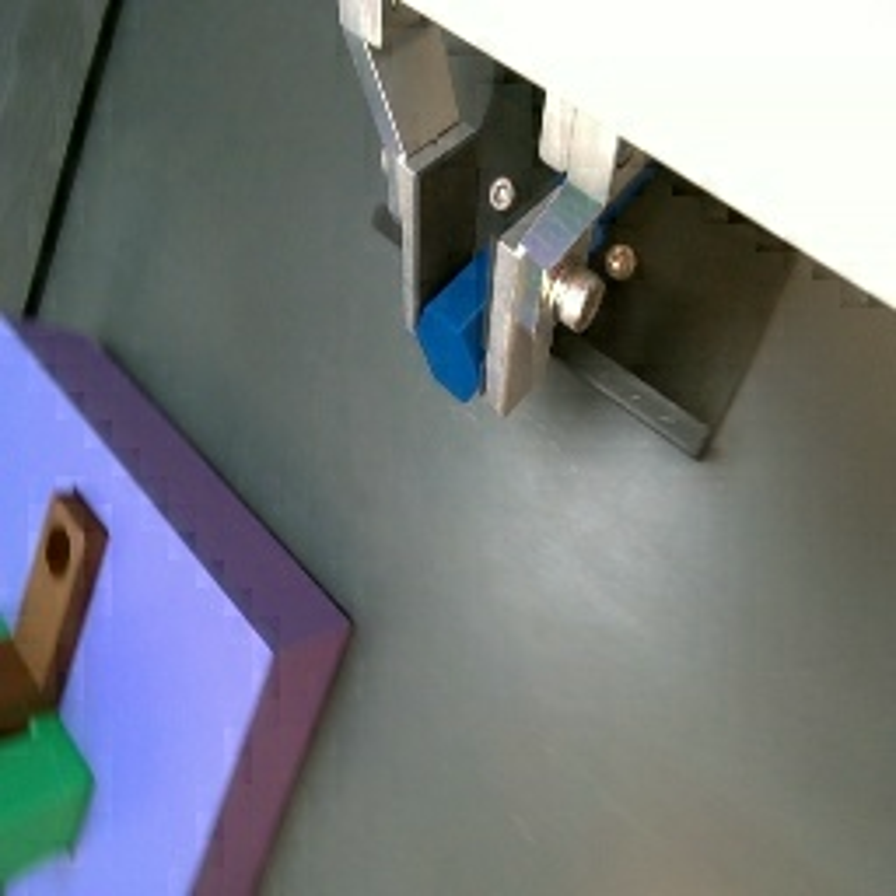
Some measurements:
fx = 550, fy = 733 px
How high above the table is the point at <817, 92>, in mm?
140 mm
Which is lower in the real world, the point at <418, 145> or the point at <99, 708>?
The point at <99, 708>
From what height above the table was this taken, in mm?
207 mm
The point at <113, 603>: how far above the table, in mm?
54 mm
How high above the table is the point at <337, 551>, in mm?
0 mm
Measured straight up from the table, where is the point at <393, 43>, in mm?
107 mm
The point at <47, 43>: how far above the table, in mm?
24 mm
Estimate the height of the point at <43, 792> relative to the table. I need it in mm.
72 mm
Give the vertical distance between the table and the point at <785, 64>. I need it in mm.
140 mm
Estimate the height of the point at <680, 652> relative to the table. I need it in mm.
0 mm
